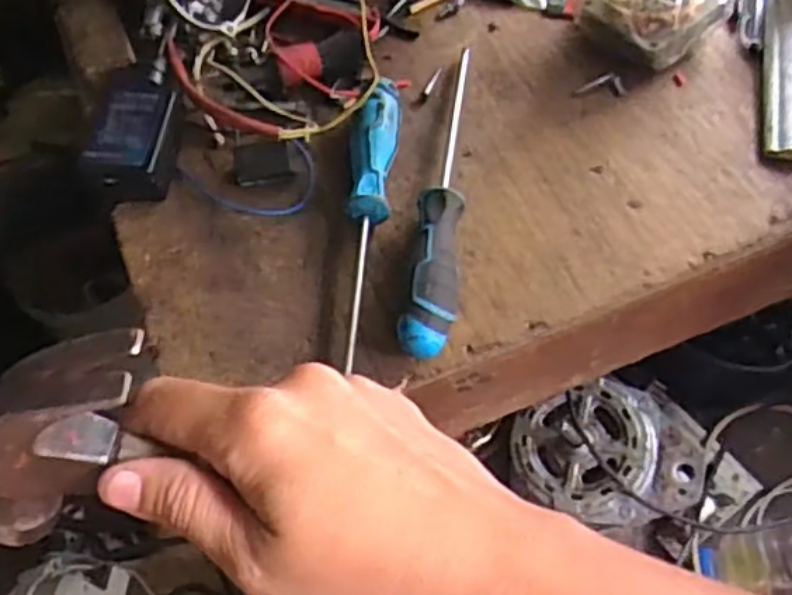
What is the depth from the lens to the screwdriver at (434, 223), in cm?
50.9
